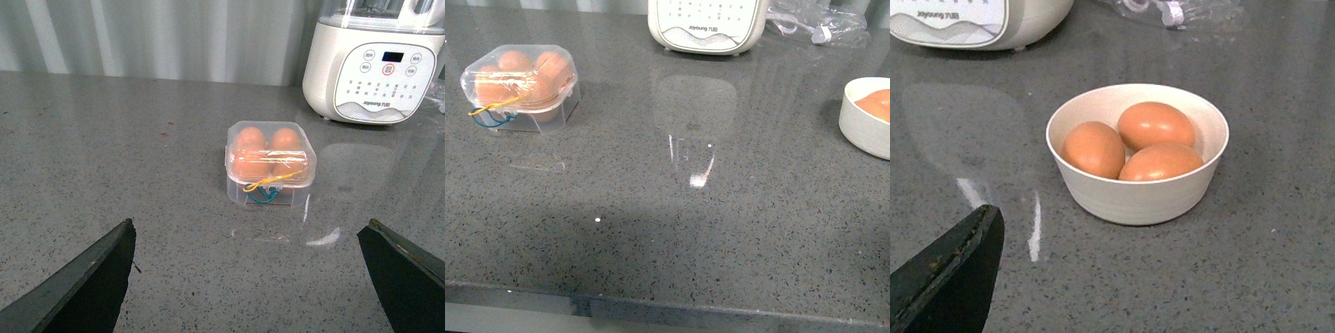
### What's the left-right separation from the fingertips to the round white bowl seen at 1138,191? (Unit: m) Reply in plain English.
Estimate: 0.012 m to the left.

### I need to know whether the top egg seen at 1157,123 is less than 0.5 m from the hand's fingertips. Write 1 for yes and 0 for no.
1

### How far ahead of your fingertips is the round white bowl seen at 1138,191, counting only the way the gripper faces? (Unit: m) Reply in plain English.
0.126 m forward.

